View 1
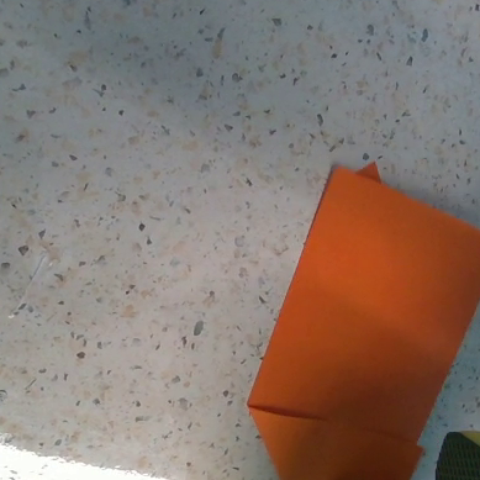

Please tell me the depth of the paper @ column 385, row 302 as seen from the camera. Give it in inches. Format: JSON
{"answer_in": 7.8}
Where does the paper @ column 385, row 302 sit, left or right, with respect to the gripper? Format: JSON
{"answer": "right"}
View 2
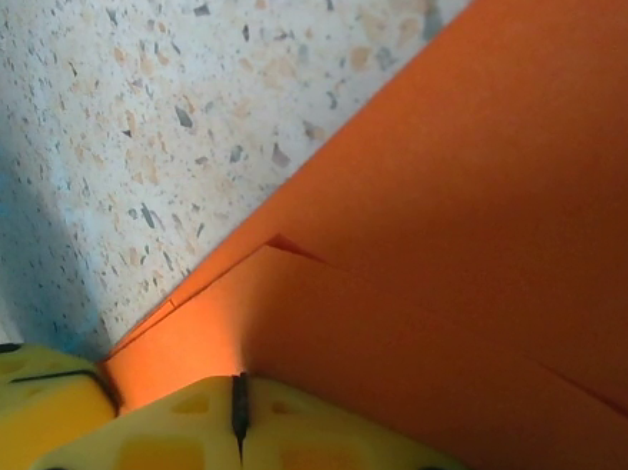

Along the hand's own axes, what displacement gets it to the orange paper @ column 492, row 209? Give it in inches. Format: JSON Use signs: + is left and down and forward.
{"left_in": -0.9, "down_in": -1.9, "forward_in": -0.9}
